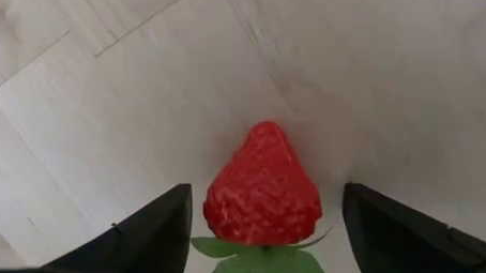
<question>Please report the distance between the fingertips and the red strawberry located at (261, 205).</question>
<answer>~17 millimeters</answer>
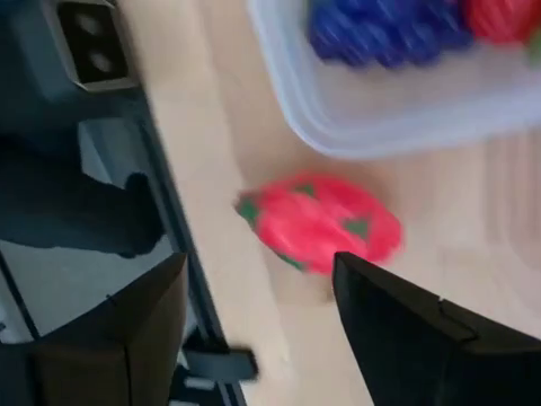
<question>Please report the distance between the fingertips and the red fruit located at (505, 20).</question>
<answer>~107 millimeters</answer>
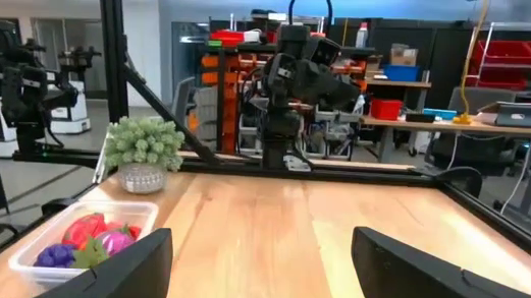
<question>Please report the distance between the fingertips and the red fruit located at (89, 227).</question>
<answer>~340 millimeters</answer>
